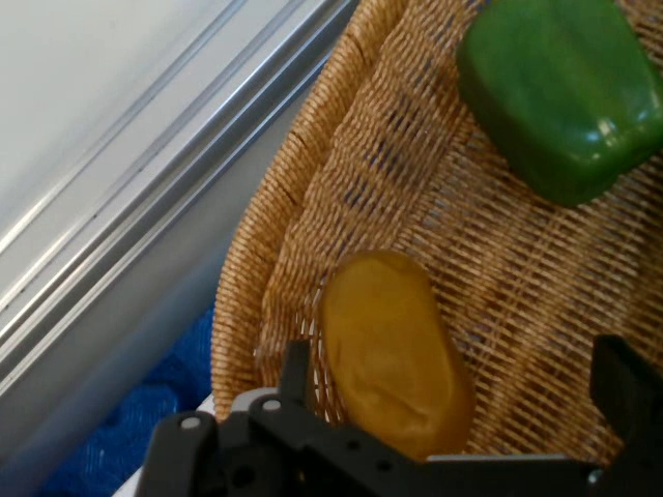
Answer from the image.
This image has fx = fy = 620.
Q: What's the camera's distance to pixel [580, 97], in centimetres?
A: 23.3 cm
Q: If I'm looking through this camera, how far away is the brownish-yellow potato @ [393, 353], in centimetres?
A: 23.2 cm
Q: How far do you reckon pixel [554, 329] is from pixel [445, 53], in centimetres?
A: 13.9 cm
Q: Tell me the depth offset from pixel [445, 53] to pixel [21, 379]. (in centimetres)
A: 10.8 cm
Q: Between the brownish-yellow potato @ [393, 353] and pixel [580, 97], what's the distance, in centimetres?
A: 11.7 cm
Q: Please estimate how far pixel [464, 183] lies from pixel [614, 324]. (in centimetres)
A: 9.1 cm
